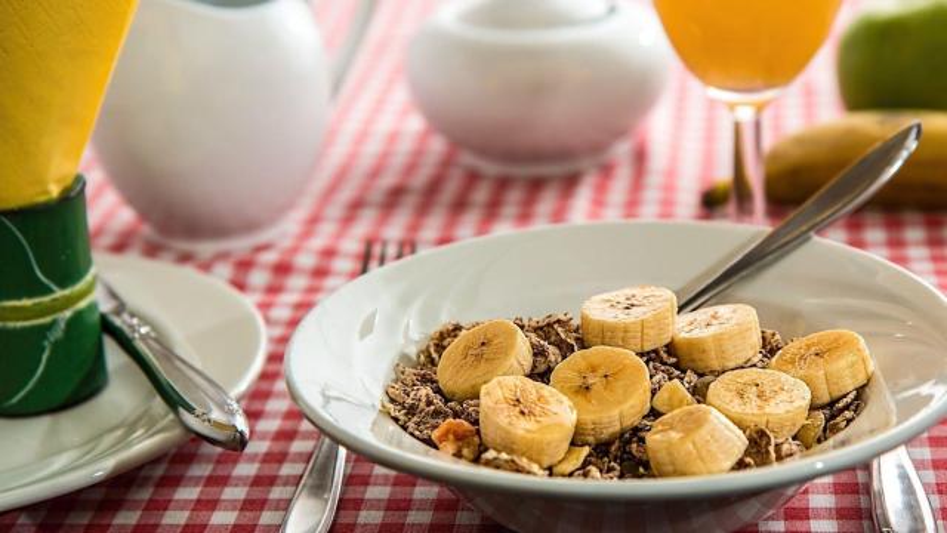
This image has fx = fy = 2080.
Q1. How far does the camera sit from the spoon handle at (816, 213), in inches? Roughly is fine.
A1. 28 inches

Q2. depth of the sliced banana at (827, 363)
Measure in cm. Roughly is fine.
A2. 62 centimetres

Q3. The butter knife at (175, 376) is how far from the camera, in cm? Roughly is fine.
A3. 69 centimetres

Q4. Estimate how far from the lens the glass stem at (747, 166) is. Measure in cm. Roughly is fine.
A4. 83 centimetres

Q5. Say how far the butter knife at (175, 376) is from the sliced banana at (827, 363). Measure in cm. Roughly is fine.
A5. 22 centimetres

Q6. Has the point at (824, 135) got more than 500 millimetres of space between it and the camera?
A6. Yep

